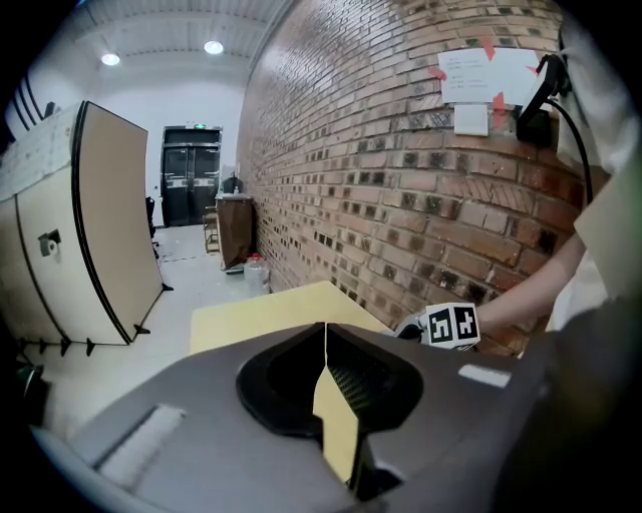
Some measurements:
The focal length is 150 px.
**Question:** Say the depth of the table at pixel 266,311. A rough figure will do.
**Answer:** In this image, the depth of the table at pixel 266,311 is roughly 51 centimeters.

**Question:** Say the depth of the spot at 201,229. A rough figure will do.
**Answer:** In this image, the depth of the spot at 201,229 is roughly 369 centimeters.

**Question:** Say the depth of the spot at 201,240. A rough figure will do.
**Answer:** In this image, the depth of the spot at 201,240 is roughly 294 centimeters.

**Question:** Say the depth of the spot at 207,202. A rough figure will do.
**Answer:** In this image, the depth of the spot at 207,202 is roughly 406 centimeters.

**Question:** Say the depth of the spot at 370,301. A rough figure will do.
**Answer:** In this image, the depth of the spot at 370,301 is roughly 56 centimeters.

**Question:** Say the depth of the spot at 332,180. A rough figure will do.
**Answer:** In this image, the depth of the spot at 332,180 is roughly 65 centimeters.

